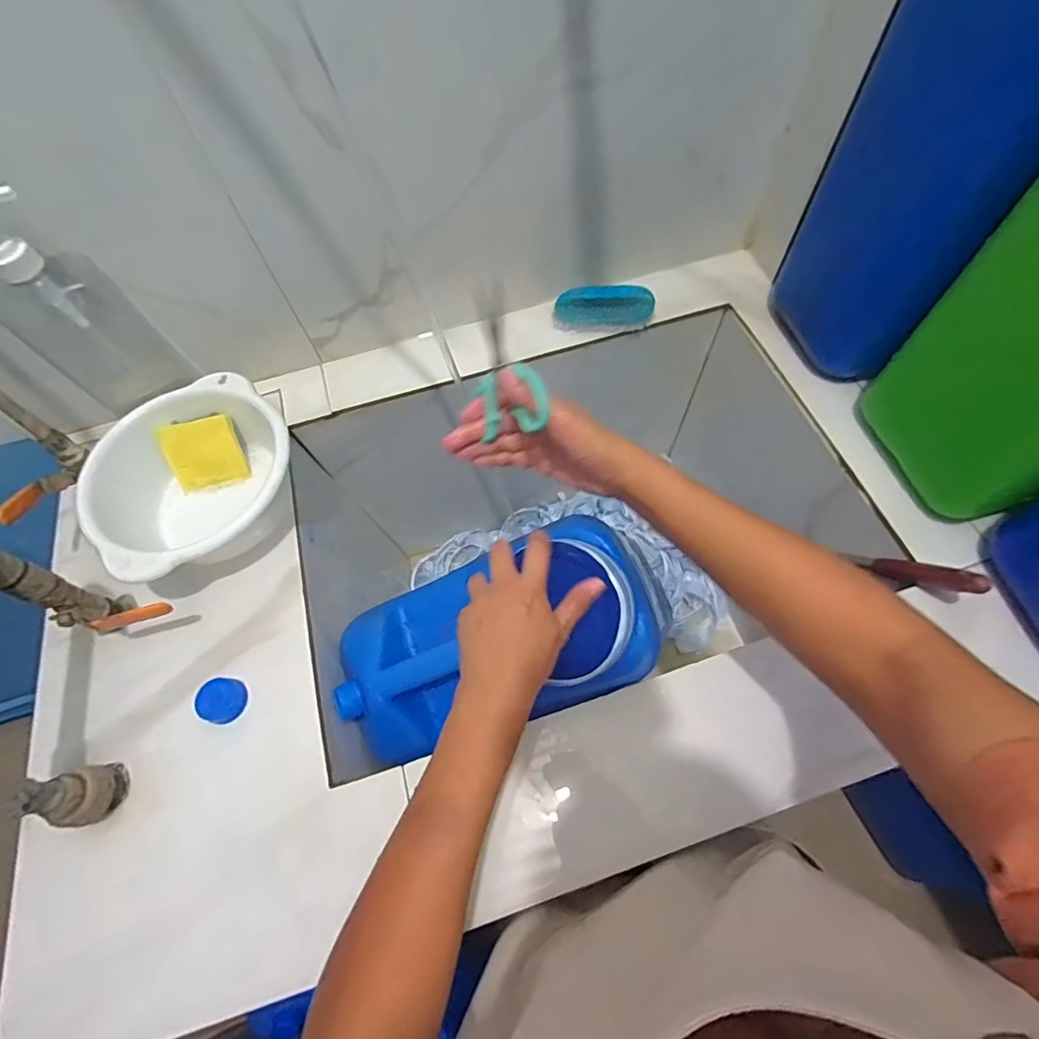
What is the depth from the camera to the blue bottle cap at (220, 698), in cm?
47.9
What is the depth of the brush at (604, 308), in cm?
64.8
